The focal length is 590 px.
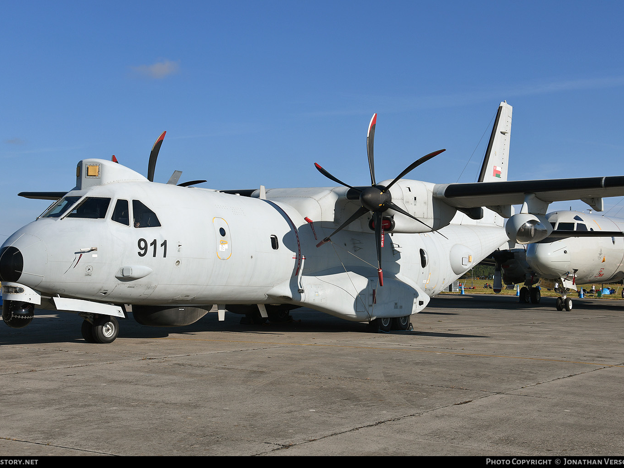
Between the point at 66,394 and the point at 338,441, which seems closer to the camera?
the point at 338,441

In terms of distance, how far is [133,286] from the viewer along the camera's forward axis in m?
10.9

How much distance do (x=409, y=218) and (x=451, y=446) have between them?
34.0 feet

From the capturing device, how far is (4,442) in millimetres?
4688

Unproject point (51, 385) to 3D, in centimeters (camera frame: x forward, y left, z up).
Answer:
(720, 316, -184)

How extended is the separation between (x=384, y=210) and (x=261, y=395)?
26.7 feet

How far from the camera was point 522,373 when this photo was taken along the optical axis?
27.9 feet

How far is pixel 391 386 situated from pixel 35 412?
406 cm

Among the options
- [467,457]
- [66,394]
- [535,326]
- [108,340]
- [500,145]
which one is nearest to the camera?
[467,457]

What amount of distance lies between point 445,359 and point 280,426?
5.18 metres

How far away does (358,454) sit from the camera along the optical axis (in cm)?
452

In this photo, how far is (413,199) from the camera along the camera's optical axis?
1479cm

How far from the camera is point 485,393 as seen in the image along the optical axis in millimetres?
6984

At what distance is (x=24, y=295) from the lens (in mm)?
9836

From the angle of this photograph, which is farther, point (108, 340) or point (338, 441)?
point (108, 340)

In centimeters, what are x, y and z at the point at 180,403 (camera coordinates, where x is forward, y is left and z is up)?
(633, 140, -181)

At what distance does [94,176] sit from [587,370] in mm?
9529

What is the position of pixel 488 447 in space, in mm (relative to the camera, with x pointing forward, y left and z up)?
(4744, -1421, -1719)

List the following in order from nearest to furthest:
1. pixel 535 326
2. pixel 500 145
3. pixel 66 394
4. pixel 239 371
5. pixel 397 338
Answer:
pixel 66 394
pixel 239 371
pixel 397 338
pixel 535 326
pixel 500 145

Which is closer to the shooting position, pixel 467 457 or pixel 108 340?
pixel 467 457

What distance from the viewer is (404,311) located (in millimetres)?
16023

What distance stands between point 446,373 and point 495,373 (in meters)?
0.71

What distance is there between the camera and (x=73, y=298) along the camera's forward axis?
1057 centimetres
